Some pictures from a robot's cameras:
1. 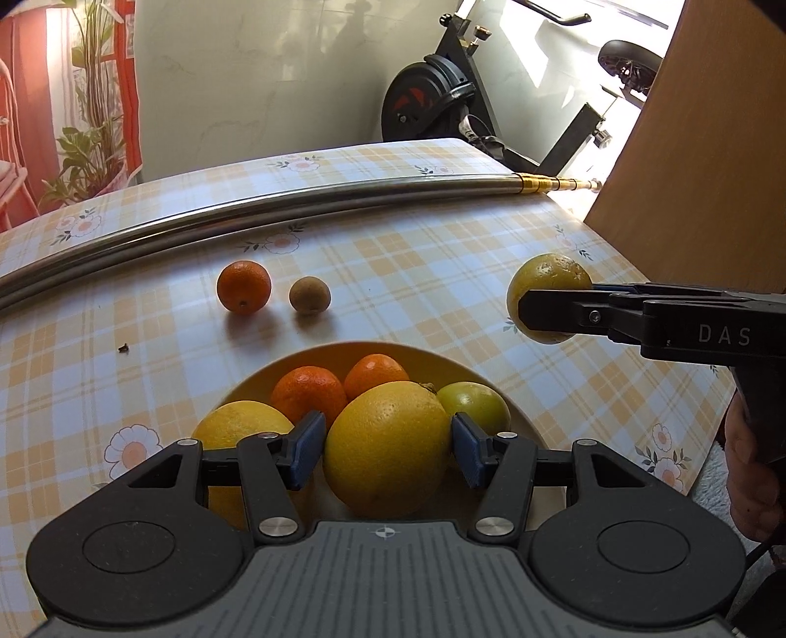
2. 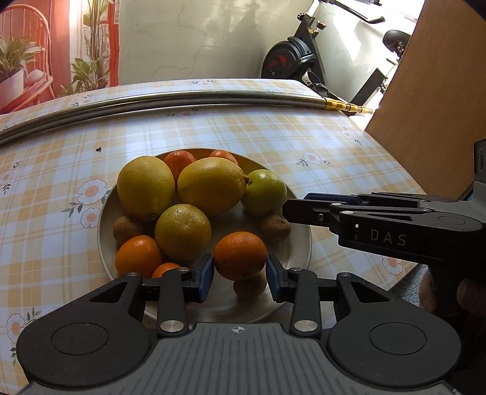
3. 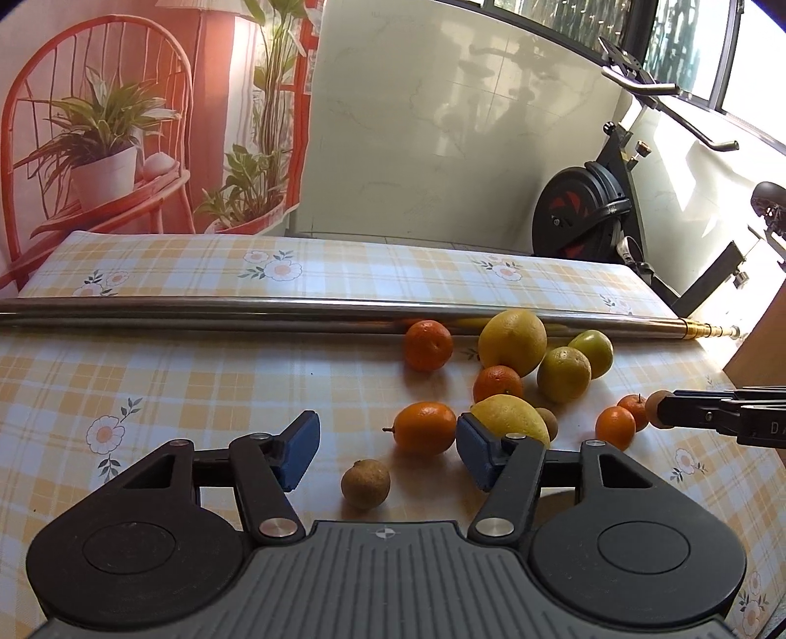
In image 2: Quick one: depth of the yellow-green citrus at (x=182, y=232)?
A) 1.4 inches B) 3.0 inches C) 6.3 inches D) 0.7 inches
C)

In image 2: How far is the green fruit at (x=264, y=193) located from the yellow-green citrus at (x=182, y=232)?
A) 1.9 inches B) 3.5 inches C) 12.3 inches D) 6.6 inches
B)

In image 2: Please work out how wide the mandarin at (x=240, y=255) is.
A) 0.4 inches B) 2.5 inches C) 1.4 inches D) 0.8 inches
C)

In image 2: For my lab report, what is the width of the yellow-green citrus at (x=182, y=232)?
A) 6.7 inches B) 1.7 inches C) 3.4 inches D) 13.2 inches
B)

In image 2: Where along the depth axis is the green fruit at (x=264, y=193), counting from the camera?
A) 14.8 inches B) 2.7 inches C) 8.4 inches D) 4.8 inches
C)

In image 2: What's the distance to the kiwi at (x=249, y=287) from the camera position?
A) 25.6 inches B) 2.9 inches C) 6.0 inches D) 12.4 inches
C)

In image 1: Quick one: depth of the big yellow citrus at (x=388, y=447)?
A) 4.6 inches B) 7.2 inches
A)

